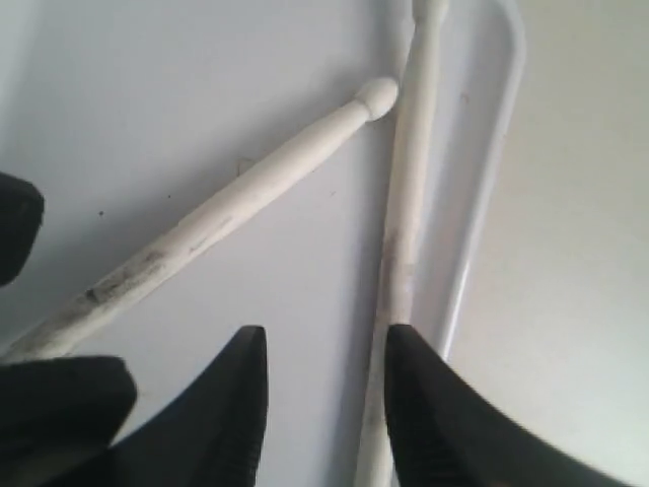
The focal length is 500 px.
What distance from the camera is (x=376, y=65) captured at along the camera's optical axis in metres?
0.204

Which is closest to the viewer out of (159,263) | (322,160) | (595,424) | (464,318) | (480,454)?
(480,454)

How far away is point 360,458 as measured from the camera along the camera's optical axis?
8.10 inches

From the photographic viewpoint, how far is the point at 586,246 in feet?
0.792

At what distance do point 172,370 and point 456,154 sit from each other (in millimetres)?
145

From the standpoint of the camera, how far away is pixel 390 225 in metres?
0.206

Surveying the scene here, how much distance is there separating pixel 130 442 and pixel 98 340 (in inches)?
4.73

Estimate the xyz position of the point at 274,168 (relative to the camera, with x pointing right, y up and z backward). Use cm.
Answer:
(-1.8, 2.1, -18.8)

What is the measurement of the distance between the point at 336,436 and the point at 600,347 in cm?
13.9

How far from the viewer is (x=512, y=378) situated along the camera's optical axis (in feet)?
0.760

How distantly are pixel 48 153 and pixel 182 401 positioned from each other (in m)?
0.124

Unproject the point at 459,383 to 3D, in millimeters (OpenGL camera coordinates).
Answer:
(25, -28, -90)

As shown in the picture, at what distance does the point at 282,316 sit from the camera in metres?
0.198

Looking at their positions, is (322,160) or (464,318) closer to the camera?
(322,160)

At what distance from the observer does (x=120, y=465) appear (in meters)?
0.064

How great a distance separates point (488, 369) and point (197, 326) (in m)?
0.131

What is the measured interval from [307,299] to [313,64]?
0.093 metres

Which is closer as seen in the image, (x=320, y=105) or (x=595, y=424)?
(x=320, y=105)

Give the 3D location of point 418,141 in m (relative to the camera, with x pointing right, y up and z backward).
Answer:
(0.039, 0.034, -0.207)

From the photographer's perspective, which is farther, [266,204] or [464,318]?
[464,318]

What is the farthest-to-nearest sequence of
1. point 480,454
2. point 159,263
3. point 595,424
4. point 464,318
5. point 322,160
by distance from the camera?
1. point 595,424
2. point 464,318
3. point 322,160
4. point 159,263
5. point 480,454

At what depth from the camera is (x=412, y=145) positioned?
20.6 centimetres

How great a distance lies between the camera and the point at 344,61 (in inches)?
7.86
